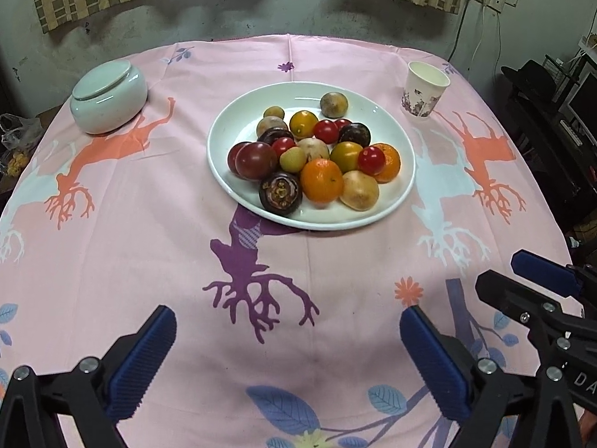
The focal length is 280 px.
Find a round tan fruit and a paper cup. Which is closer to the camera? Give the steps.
Round tan fruit: at (360, 193), depth ≈ 27.8 cm
Paper cup: at (426, 85), depth ≈ 33.4 cm
Compare the depths: 27.8 < 33.4
Answer: round tan fruit
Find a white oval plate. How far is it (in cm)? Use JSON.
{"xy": [235, 125], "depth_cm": 35.0}
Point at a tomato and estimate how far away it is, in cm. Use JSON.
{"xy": [371, 160], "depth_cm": 27.4}
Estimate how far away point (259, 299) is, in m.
0.256
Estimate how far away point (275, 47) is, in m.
0.485
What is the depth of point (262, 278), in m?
0.264
